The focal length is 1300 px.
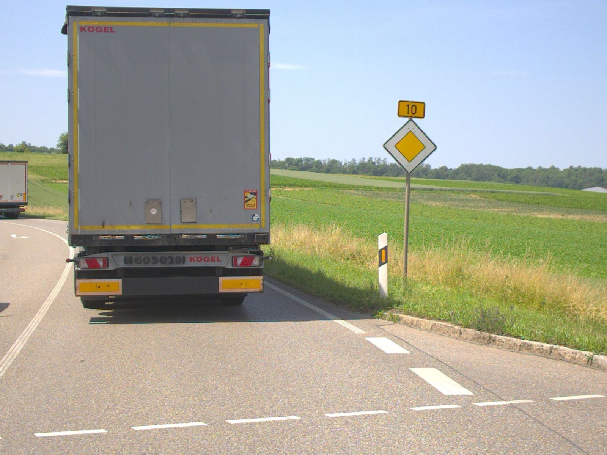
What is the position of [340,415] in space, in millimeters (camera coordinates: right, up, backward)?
(270, -1384, -9631)

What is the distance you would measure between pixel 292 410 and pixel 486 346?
184 inches

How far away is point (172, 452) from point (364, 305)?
1045cm

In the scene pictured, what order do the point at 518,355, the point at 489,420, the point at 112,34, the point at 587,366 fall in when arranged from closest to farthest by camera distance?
1. the point at 489,420
2. the point at 587,366
3. the point at 518,355
4. the point at 112,34

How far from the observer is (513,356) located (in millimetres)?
13323

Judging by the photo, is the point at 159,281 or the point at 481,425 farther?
the point at 159,281

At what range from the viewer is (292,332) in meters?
15.5

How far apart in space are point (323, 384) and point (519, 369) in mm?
2115

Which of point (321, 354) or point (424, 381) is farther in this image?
point (321, 354)

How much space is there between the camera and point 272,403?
10.3 meters

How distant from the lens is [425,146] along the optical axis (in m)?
19.1

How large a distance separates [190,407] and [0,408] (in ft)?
4.77

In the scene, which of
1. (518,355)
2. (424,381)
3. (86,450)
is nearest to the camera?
(86,450)

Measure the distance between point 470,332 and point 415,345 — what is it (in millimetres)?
685

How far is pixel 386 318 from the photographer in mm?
16895

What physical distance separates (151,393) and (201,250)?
8.82 m

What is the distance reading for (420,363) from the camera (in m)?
12.7

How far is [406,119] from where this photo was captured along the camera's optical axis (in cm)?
1885

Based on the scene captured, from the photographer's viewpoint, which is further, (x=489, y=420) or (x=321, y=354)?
(x=321, y=354)

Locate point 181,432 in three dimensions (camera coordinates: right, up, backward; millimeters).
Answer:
(-831, -1387, -8880)

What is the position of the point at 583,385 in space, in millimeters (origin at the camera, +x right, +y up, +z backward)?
(2413, -1355, -11212)

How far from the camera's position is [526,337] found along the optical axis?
13584 millimetres

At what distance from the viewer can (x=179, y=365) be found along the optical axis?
12.4 metres
